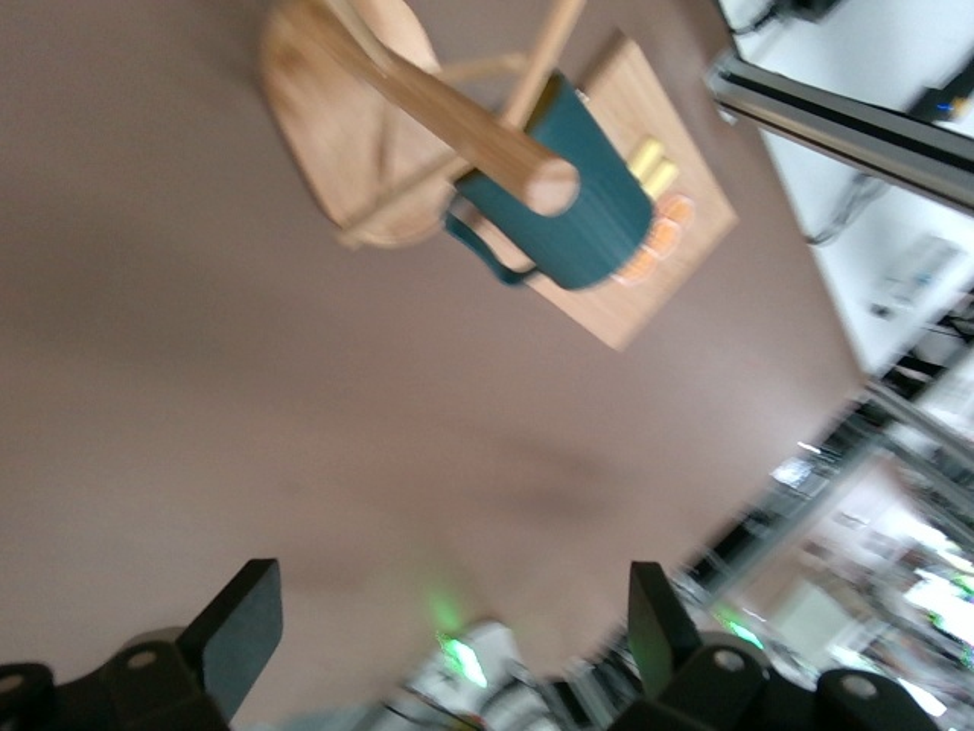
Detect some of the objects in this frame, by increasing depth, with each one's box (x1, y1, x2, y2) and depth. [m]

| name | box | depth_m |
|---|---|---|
| teal mug | [444, 75, 653, 289] | 0.323 |
| wooden cutting board | [476, 37, 737, 350] | 0.579 |
| yellow food piece | [642, 160, 679, 200] | 0.661 |
| orange slice | [656, 193, 695, 228] | 0.711 |
| orange slice | [647, 218, 683, 260] | 0.736 |

